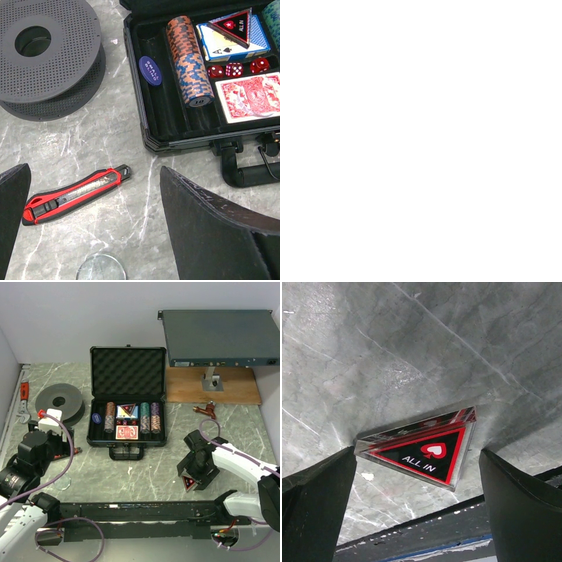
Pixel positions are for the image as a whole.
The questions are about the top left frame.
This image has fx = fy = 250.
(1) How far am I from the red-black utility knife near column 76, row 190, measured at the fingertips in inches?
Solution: approximately 7.9 in
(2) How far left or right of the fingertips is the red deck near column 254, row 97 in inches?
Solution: right: 8.2 in
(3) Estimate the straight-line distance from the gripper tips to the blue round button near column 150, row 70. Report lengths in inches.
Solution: approximately 10.2 in
